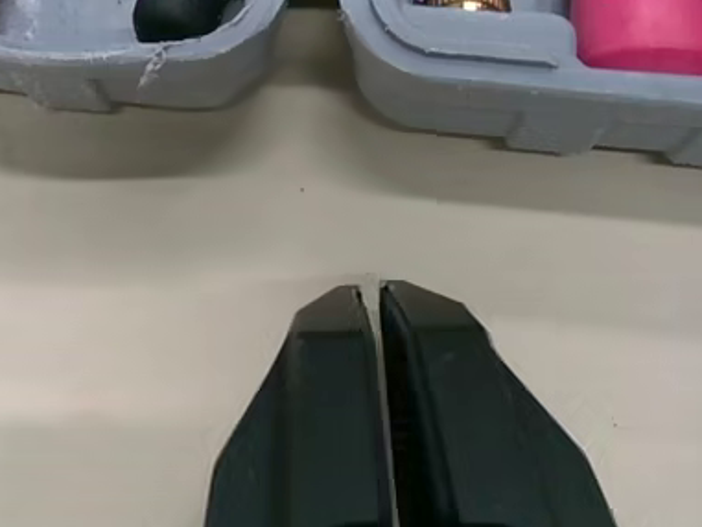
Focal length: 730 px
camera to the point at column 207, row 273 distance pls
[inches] 4.2 inches
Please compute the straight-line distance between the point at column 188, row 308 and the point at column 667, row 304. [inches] 2.7 inches
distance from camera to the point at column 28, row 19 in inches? 4.3 inches
